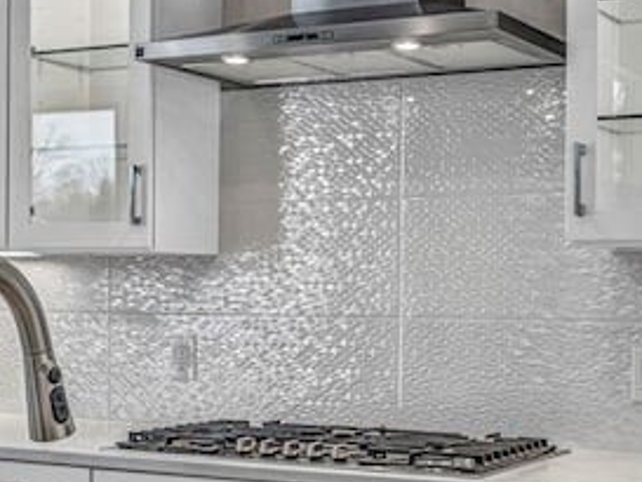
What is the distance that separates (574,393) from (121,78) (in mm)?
1304

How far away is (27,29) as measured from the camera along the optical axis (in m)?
3.50

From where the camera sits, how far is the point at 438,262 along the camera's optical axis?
3289 mm

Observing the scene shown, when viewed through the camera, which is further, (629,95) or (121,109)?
(121,109)

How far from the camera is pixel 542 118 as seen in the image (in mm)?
3167

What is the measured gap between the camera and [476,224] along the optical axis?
3246 mm

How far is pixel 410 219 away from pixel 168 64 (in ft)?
2.20

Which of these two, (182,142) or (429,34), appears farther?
(182,142)

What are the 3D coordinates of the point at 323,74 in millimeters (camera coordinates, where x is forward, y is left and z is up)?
(3352, -6, 397)

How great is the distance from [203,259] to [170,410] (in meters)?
0.41

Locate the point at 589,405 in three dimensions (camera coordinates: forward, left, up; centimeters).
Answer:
(310, -60, -37)

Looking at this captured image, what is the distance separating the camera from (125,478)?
2.95 m

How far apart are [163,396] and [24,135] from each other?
76 cm

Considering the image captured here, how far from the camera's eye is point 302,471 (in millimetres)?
2722

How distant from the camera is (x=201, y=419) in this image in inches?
142

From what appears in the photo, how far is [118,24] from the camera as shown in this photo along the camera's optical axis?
3.39 metres

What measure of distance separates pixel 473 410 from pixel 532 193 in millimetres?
521

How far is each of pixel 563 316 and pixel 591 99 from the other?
57cm

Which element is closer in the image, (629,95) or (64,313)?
(629,95)

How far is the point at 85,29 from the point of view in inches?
136

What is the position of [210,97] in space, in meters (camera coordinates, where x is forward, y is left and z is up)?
(3.54, 0.28, 0.36)
